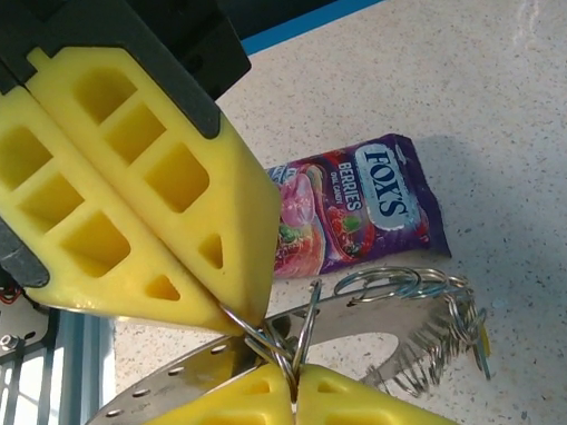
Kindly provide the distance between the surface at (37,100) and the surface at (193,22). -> 5.9cm
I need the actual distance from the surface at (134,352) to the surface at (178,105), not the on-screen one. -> 30.7cm
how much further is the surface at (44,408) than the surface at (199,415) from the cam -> 26.3cm
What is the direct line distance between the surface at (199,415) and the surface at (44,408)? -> 33.7cm
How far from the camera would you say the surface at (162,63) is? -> 8.5cm
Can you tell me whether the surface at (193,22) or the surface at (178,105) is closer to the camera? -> The surface at (178,105)
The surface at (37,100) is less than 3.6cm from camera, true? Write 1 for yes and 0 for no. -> 0
